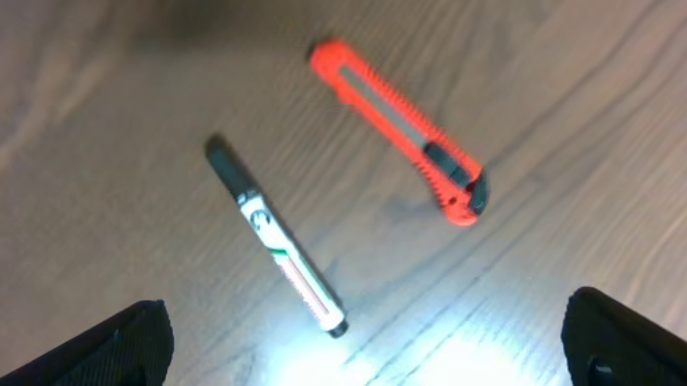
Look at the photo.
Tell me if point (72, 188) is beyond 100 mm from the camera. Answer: yes
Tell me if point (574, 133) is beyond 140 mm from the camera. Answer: yes
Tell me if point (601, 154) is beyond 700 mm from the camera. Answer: no
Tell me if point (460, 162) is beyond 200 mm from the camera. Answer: yes
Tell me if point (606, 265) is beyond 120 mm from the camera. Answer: yes
